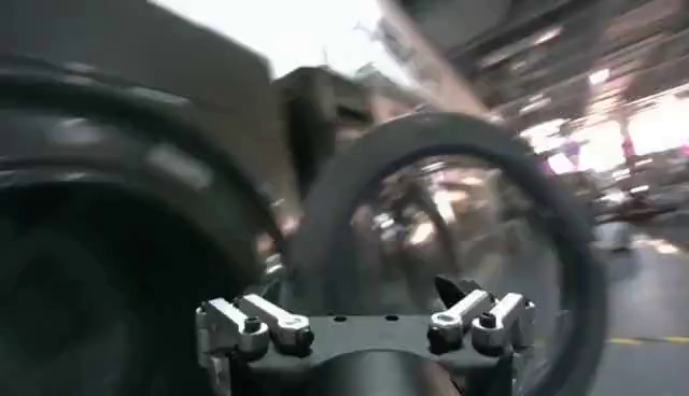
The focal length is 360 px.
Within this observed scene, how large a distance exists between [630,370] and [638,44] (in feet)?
20.067

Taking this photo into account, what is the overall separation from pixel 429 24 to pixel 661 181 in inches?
158.91

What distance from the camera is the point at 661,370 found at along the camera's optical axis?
111.1 cm

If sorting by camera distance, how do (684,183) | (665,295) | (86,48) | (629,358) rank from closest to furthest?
(86,48), (629,358), (665,295), (684,183)

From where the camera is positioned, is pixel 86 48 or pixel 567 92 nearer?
pixel 86 48

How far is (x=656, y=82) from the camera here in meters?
5.439

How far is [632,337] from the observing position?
1410 millimetres

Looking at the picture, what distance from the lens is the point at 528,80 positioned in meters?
6.042

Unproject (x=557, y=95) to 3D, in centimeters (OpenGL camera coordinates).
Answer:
(368.6, 176.8, -604.4)

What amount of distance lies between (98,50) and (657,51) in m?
7.178

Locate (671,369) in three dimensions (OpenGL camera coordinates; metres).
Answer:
(1.032, -0.538, -1.115)

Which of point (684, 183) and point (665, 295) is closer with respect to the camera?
point (665, 295)

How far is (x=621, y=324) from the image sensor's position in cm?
157.3

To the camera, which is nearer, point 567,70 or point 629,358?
point 629,358

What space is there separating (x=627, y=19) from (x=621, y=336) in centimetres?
547.5

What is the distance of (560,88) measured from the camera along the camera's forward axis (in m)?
5.987

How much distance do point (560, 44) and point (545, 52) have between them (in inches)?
8.46

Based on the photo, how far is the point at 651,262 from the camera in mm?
2751

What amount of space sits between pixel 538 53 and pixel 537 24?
51.9cm

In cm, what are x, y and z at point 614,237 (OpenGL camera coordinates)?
(289.6, -41.5, -374.9)

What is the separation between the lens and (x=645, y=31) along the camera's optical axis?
511.7cm

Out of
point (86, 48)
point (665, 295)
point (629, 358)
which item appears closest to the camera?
point (86, 48)

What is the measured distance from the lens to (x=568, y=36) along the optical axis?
5.275 m
